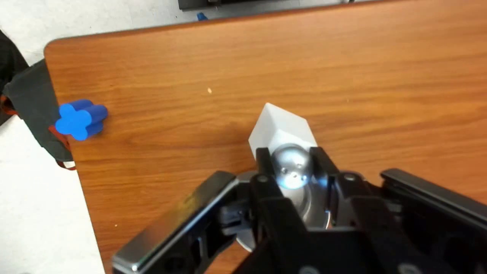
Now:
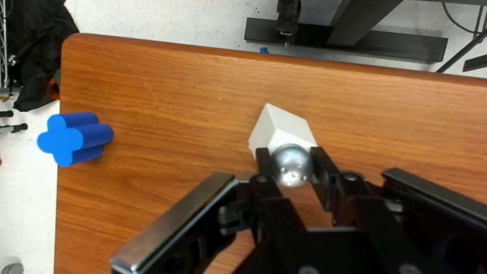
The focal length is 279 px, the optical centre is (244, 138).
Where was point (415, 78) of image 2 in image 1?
[304, 14]
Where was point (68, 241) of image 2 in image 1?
[97, 199]
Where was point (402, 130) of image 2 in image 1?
[305, 51]
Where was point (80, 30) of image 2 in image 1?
[13, 39]
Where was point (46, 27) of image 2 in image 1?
out of view
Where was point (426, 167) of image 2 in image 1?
[325, 72]
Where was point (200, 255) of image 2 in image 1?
on the gripper
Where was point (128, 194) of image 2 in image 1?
[133, 151]
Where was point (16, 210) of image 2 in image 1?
[11, 231]
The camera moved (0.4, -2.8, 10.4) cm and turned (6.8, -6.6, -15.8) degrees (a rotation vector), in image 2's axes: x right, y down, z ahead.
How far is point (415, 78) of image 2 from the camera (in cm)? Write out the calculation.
Same point in image 1: (304, 14)
Lens distortion: small
Corrected for the turn = (304, 14) rotated by (-6.8, 6.6, 15.8) degrees = (362, 73)
Parallax in x = 362 - 415 = -53 px
Pixels from centre = 362 - 244 = 118 px
Depth = (focal length * move right - pixels from centre * move ahead) / parallax = (279 * 0.4 - 118 * 10.4) / (-53) = (111.6 - 1227.2) / (-53) = -1115.6 / (-53) = 21.0 cm
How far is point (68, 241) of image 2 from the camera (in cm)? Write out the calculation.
Same point in image 1: (97, 199)
Lens distortion: small
Corrected for the turn = (97, 199) rotated by (-6.8, 6.6, 15.8) degrees = (118, 193)
Parallax in x = 118 - 68 = 50 px
Pixels from centre = 118 - 244 = -126 px
Depth = (focal length * move right - pixels from centre * move ahead) / parallax = (279 * 0.4 - (-126) * 10.4) / 50 = (111.6 - (-1310.4)) / 50 = 1422 / 50 = 28.4 cm
